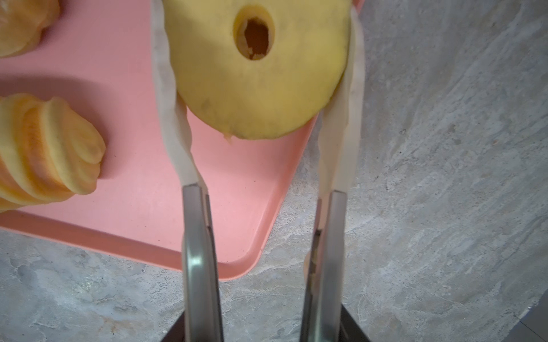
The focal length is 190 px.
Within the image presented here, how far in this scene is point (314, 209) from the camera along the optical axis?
0.174m

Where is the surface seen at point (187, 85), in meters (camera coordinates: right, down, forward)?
(-0.036, -0.044, 0.090)

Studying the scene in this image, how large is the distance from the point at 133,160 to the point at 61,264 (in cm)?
12.7

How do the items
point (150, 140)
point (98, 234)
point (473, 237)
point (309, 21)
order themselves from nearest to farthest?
point (309, 21) → point (150, 140) → point (98, 234) → point (473, 237)

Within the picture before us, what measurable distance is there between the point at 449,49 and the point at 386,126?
0.061 meters

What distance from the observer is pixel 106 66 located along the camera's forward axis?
124 mm

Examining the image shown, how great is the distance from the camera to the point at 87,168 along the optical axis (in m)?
0.124

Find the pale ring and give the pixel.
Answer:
[251,97]

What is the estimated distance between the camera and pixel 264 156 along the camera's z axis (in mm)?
151

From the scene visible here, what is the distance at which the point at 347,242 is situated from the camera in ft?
0.617

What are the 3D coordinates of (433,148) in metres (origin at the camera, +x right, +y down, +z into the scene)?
(0.142, -0.029, 0.162)

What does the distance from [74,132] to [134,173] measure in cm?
4.2

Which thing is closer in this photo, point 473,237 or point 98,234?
point 98,234

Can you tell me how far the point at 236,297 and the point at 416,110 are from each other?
0.227 m

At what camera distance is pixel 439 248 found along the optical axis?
19.8 cm

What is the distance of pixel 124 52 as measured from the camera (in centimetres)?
12.3

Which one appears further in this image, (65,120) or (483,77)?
(483,77)

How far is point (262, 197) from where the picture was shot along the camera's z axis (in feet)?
0.534
